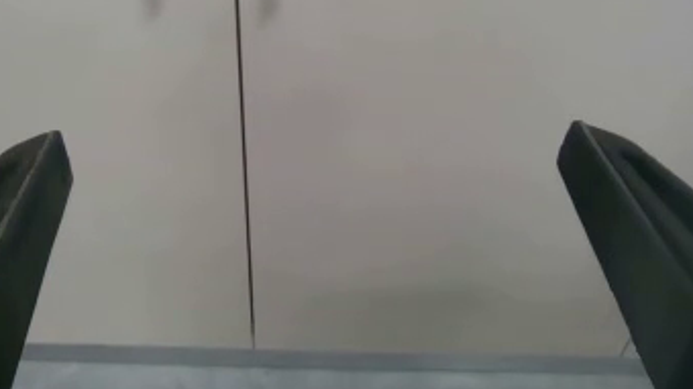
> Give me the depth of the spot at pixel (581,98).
approx. 51.1 cm
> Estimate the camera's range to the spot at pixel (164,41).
approx. 44.2 cm
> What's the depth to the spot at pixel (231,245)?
approx. 58.2 cm
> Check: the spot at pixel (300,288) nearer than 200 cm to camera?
yes
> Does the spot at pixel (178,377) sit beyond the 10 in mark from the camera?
yes
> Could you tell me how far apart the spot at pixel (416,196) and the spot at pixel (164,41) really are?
approx. 24.2 cm
